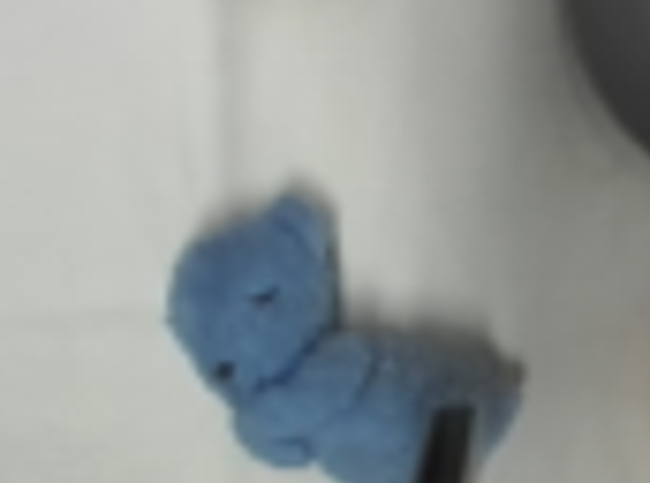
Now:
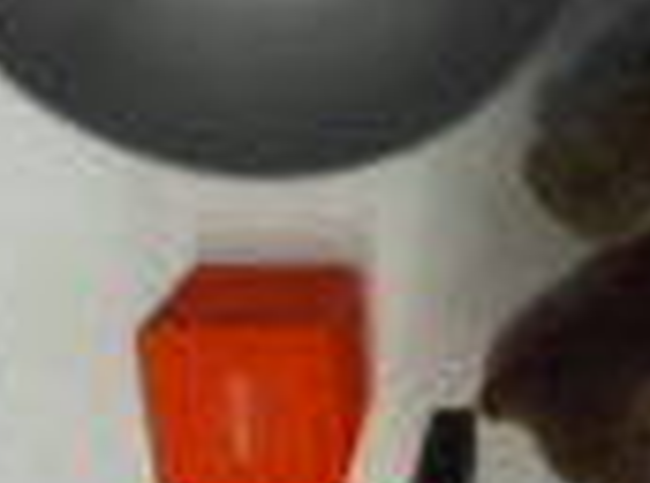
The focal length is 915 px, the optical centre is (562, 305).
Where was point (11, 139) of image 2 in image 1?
[563, 214]
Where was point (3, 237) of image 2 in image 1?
[549, 289]
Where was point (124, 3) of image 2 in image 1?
out of view
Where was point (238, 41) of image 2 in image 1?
out of view
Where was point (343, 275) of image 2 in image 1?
out of view
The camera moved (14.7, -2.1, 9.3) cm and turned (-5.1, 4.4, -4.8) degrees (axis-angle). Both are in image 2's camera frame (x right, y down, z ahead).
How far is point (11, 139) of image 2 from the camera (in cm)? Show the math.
Same point in image 1: (563, 214)
Lens distortion: small
Without the rotation = (563, 214) rotated by (5.1, -4.4, 4.8) degrees = (503, 128)
Disparity in x = 503 - 11 = 492 px
Pixels from centre = 503 - 562 = -59 px
Depth = (focal length · move right - pixels from centre · move ahead) / disparity = (915 · 14.7 - (-59) · 9.3) / 492 = (13450.5 - (-548.7)) / 492 = 13999.2 / 492 = 28.5 cm
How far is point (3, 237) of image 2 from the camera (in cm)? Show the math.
Same point in image 1: (549, 289)
Lens distortion: small
Without the rotation = (549, 289) rotated by (5.1, -4.4, 4.8) degrees = (483, 203)
Disparity in x = 483 - 3 = 480 px
Pixels from centre = 483 - 562 = -79 px
Depth = (focal length · move right - pixels from centre · move ahead) / disparity = (915 · 14.7 - (-79) · 9.3) / 480 = (13450.5 - (-734.7)) / 480 = 14185.2 / 480 = 29.6 cm
